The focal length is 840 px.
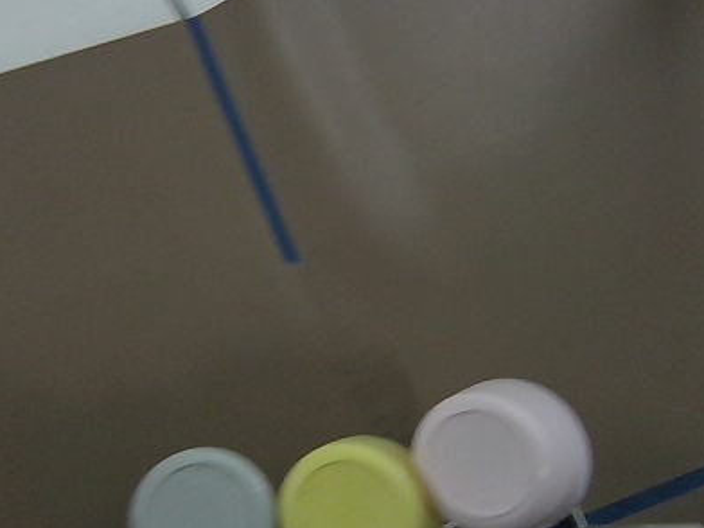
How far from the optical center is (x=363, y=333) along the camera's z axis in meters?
0.488

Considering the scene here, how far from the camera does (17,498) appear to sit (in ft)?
1.530

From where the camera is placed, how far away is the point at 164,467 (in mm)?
395

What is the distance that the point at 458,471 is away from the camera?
1.217ft

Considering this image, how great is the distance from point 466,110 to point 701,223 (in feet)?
0.515

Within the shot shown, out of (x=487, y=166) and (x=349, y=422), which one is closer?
(x=349, y=422)

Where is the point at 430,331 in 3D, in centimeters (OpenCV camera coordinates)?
(4.6, 3.9, 48.9)

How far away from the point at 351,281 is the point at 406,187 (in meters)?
0.067

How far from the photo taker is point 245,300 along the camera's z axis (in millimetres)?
491

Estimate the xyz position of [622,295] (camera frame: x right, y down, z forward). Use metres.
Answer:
(0.159, 0.018, 0.495)

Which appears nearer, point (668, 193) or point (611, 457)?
point (611, 457)

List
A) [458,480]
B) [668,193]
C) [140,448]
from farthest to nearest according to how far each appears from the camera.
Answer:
[668,193] > [140,448] > [458,480]

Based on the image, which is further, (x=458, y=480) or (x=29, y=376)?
(x=29, y=376)

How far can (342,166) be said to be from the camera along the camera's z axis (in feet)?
1.673

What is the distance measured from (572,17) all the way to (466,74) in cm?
7.9

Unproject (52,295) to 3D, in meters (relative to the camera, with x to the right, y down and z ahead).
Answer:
(-0.176, 0.019, 0.491)

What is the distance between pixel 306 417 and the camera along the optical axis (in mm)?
477

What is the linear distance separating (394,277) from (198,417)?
0.139 m

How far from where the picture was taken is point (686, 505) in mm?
473

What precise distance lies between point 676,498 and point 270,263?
26.7cm

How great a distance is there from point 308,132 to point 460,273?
0.419ft

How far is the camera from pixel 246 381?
18.95 inches

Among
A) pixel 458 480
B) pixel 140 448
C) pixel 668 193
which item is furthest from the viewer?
pixel 668 193
